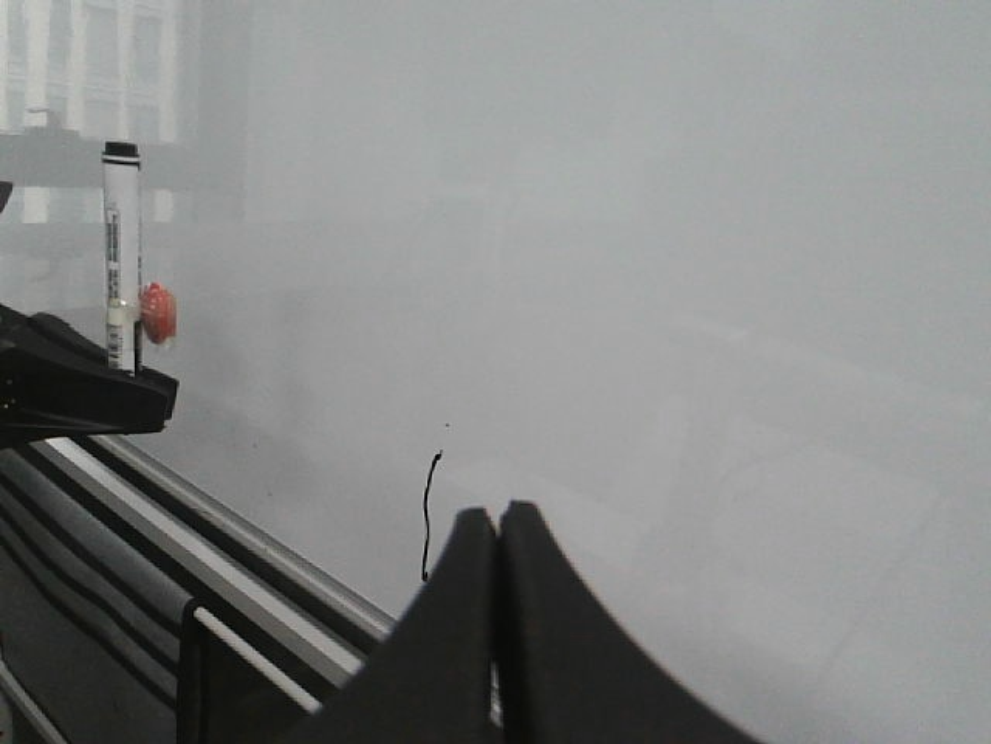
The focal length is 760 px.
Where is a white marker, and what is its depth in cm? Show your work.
Pixel: (121, 163)
Endpoints: (121, 143), (121, 369)
Size in the image = 369 - 143 = 226 px
Real size ≈ 10.2 cm
Distance from the camera = focal length * real size / size in the image = 760 * 10.2 / 226 = 34.3 cm
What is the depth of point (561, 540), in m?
0.387
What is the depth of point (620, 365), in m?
0.351
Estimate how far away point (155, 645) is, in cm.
66.7
